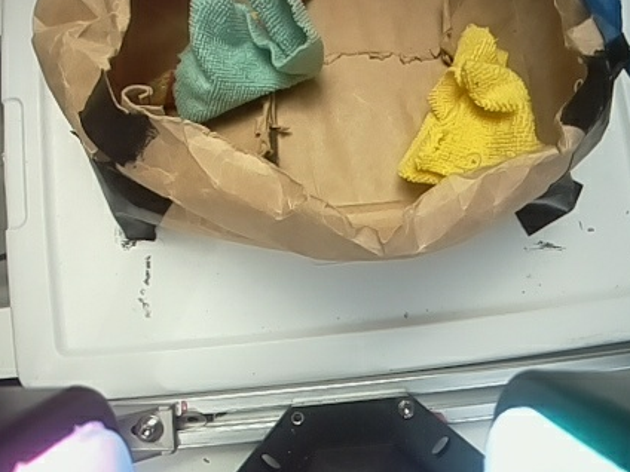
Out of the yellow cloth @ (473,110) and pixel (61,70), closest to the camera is pixel (61,70).
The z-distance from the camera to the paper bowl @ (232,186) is 7.0 inches.
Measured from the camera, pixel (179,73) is 10.7 inches away.
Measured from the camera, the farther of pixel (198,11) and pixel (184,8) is pixel (184,8).
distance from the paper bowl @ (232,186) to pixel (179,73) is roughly 5.0 inches
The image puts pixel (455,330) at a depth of 11.3 inches.
